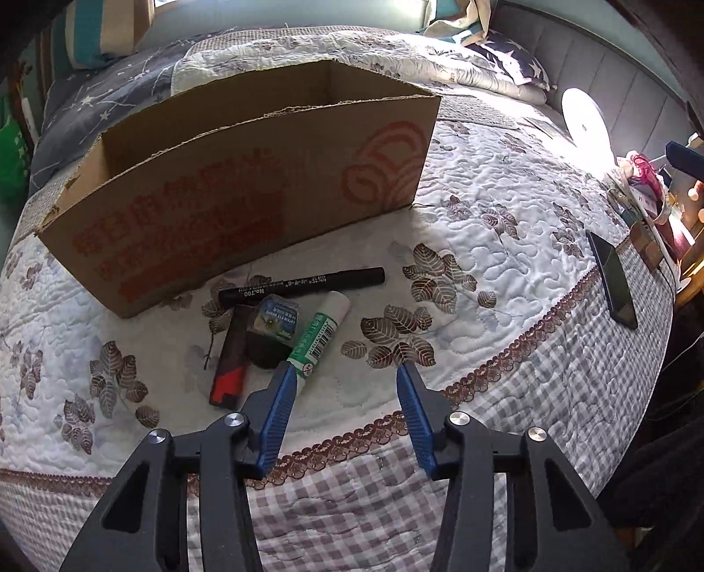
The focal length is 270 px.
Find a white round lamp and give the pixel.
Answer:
[583, 119]

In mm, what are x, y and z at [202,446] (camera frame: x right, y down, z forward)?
(-41, 42, 62)

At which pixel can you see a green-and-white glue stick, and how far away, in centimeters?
(319, 335), 18.1 centimeters

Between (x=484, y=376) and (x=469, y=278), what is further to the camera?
(x=469, y=278)

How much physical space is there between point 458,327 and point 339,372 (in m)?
0.102

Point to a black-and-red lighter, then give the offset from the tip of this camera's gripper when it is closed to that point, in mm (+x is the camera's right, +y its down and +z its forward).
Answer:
[231,357], offset (-79, 6, 45)

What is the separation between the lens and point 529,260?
0.247 m

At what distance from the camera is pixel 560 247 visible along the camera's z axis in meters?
0.263

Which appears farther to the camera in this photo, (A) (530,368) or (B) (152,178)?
(A) (530,368)

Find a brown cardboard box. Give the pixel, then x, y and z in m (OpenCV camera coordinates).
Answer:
[247,185], at (-0.065, -0.076, 0.162)

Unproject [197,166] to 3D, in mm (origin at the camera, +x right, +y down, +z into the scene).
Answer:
(-87, -79, 130)

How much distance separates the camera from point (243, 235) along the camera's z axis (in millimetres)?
197

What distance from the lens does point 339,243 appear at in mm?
239

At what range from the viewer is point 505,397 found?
16.7 cm

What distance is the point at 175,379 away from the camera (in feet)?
0.551

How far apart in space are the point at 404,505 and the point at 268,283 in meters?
0.194

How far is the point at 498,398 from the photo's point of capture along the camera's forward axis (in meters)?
0.167

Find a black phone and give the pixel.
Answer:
(612, 277)

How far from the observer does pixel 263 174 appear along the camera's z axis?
0.531 feet

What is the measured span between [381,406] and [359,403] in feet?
0.048

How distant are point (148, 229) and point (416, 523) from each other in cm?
26.1

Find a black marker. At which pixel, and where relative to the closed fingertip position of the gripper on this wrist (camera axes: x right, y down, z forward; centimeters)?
[304,284], offset (-3.0, -4.6, 7.4)

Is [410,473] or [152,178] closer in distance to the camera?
[152,178]
